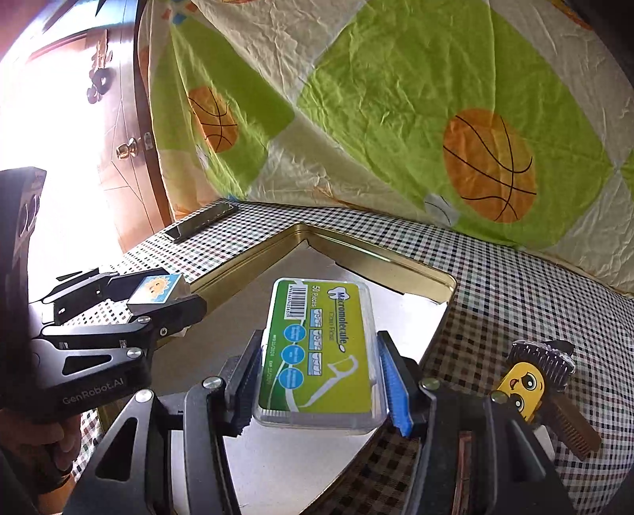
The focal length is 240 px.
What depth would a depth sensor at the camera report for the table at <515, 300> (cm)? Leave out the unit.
22.8
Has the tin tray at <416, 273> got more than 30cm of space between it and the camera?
nope
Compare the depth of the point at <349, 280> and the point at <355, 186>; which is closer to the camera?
point at <349, 280>
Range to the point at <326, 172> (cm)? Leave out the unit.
39.8
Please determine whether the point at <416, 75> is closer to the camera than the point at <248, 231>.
yep
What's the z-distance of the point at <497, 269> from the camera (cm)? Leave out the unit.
27.5
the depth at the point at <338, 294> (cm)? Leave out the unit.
12.1
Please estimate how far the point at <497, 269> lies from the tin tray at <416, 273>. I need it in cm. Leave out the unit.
16.7
